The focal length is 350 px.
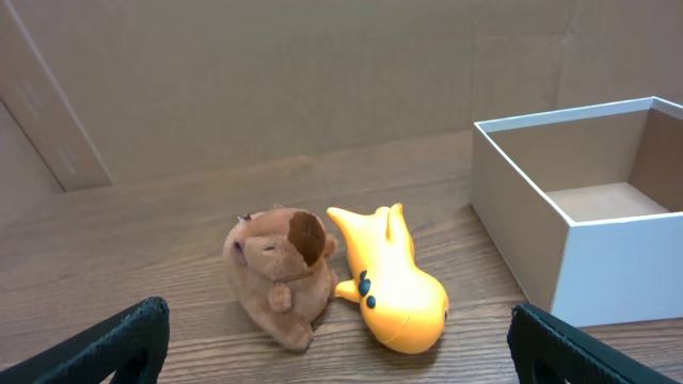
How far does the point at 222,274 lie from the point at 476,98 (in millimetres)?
479

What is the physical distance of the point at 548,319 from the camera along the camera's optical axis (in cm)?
8.2

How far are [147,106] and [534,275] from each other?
23.31 inches

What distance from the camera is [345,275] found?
1.130 ft

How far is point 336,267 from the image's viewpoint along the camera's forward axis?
0.357m

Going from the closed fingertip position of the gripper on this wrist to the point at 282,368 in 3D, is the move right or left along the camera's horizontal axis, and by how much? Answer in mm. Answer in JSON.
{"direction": "left", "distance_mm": 46}

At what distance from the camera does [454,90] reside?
1.873 ft

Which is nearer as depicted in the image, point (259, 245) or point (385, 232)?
point (259, 245)

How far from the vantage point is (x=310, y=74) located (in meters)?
0.546

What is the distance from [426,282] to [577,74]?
1.722ft

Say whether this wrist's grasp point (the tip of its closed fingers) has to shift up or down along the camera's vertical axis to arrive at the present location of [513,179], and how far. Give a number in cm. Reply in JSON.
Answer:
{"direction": "up", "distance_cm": 4.5}

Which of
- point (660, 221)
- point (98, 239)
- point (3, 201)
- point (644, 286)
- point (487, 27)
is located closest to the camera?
point (660, 221)

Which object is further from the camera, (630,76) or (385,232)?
(630,76)

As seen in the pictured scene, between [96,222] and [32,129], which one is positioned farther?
[32,129]

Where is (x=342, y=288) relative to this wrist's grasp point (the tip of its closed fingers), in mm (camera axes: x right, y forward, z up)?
(0, 213, -51)

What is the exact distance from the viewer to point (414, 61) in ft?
1.781

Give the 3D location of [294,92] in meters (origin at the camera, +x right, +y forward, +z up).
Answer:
(-0.080, 0.560, 0.163)

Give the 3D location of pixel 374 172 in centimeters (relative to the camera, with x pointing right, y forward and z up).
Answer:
(4.6, 52.1, 3.2)

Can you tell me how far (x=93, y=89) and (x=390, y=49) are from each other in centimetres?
47.6

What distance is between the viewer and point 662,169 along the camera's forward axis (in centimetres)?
35.2

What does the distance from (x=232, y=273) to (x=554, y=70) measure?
0.585 meters

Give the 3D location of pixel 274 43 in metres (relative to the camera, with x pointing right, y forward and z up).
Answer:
(-0.103, 0.520, 0.226)

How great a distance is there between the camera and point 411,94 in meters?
0.570

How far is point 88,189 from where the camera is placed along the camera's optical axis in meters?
0.646

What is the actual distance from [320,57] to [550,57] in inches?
14.44

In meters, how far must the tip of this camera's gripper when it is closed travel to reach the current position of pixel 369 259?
0.179

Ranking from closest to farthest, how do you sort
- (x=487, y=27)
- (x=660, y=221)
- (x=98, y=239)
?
1. (x=660, y=221)
2. (x=98, y=239)
3. (x=487, y=27)
